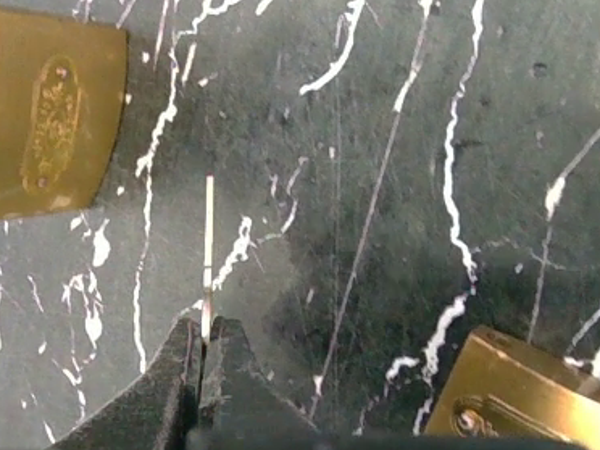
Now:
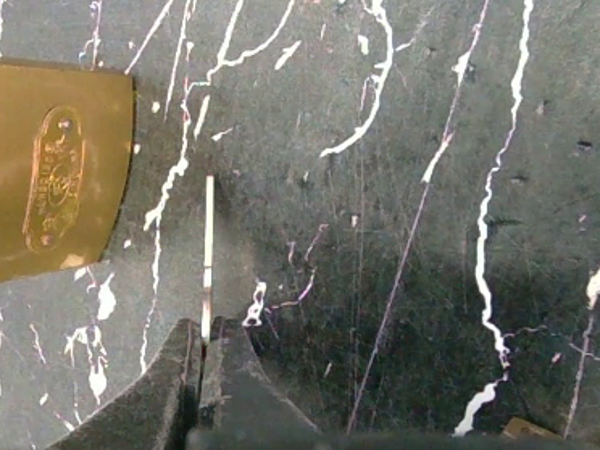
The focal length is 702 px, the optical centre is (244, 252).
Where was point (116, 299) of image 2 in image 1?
[110, 244]
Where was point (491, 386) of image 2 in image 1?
[460, 300]
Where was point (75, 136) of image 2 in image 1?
[71, 84]
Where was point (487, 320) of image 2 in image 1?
[456, 237]
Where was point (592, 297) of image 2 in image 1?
[550, 209]
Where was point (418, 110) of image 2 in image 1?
[388, 44]
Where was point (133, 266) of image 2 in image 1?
[126, 212]
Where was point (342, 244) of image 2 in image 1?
[321, 175]
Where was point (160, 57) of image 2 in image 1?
[149, 10]
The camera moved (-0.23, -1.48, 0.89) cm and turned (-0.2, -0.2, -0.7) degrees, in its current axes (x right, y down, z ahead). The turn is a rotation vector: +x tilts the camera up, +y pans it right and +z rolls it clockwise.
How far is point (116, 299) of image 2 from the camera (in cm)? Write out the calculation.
Same point in image 1: (110, 244)
Lens distortion: small
Without the rotation = (110, 244) rotated by (0.2, 0.2, 0.7) degrees = (113, 240)
Disparity in y = 240 - 299 = -59 px
Pixels from centre = 240 - 252 = -12 px
Depth = (focal length · move down - pixels from centre · move ahead) / disparity = (702 · (-1.48) - (-12) · 0.89) / (-59) = (-1038.96 - (-10.68)) / (-59) = -1028.28 / (-59) = 17.4 cm
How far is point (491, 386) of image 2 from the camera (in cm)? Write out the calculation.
Same point in image 1: (460, 300)
Lens distortion: small
Without the rotation = (460, 300) rotated by (0.2, 0.2, 0.7) degrees = (462, 300)
Disparity in y = 300 - 386 = -86 px
Pixels from centre = 300 - 252 = 48 px
Depth = (focal length · move down - pixels from centre · move ahead) / disparity = (702 · (-1.48) - 48 · 0.89) / (-86) = (-1038.96 - 42.72) / (-86) = -1081.68 / (-86) = 12.6 cm
